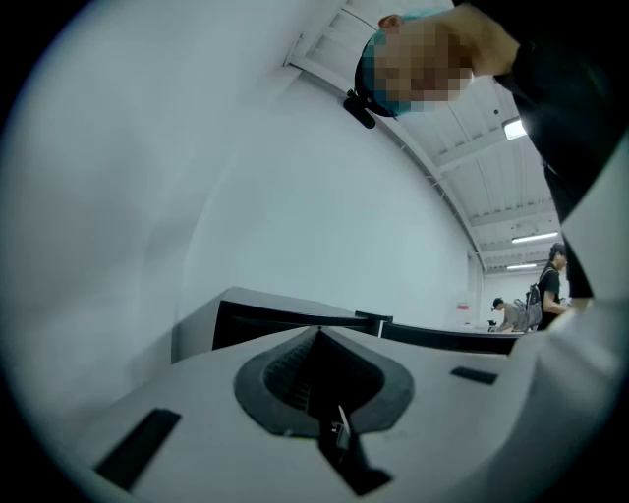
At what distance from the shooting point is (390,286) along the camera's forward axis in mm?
964

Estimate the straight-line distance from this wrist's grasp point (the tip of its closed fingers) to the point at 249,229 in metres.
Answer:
0.533

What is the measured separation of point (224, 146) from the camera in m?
0.505

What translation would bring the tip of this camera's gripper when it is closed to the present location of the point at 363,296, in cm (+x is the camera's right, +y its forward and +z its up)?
(26.9, 71.5, -21.4)

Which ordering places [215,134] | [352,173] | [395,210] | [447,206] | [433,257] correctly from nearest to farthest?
1. [215,134]
2. [352,173]
3. [395,210]
4. [433,257]
5. [447,206]

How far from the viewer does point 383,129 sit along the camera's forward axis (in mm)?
1220

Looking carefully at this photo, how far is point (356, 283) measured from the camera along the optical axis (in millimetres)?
808

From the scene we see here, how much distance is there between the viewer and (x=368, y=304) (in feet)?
2.761

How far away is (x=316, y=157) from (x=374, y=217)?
527 millimetres

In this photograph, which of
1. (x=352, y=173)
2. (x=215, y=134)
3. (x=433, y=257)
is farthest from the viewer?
(x=433, y=257)

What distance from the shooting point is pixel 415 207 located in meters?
1.288

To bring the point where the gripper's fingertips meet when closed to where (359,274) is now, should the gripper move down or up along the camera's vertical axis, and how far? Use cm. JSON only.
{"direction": "down", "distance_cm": 8.4}

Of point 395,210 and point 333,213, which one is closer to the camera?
point 333,213

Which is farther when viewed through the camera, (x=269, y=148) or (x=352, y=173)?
(x=352, y=173)

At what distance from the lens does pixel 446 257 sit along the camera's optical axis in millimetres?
1656

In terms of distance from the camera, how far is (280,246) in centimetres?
61.2

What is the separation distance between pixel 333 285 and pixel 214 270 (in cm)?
53.3

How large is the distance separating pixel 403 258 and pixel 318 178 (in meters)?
0.878

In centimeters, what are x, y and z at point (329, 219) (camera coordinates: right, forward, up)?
(7.3, 75.7, 16.2)

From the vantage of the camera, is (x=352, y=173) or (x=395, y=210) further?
(x=395, y=210)

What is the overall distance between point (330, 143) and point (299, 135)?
0.219 m

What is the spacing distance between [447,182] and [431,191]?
489 mm

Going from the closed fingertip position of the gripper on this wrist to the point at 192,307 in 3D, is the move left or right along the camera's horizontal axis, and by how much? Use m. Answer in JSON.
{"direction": "left", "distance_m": 0.436}

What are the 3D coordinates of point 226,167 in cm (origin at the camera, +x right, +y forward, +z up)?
(-36.8, 51.1, 34.4)

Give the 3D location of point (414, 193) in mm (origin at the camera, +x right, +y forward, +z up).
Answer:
(1030, 1328, 604)

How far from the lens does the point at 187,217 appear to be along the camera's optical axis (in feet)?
1.380

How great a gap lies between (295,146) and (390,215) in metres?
0.815
